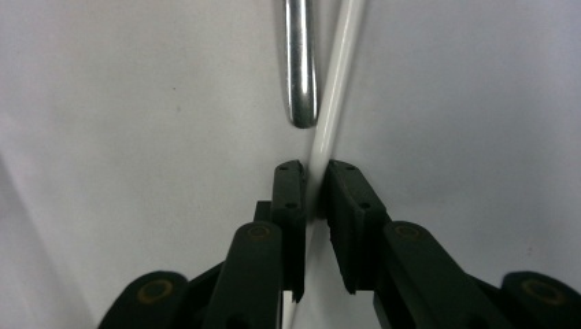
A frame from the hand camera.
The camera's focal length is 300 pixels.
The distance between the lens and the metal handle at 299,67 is 10.0 centimeters.
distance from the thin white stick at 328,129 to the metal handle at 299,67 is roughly 2.3 centimeters
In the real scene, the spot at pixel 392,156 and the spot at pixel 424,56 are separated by 3.5 centimeters, point to point.
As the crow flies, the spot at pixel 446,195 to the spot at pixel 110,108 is 12.6 centimeters.
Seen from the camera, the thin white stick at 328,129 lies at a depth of 10.4 centimeters.
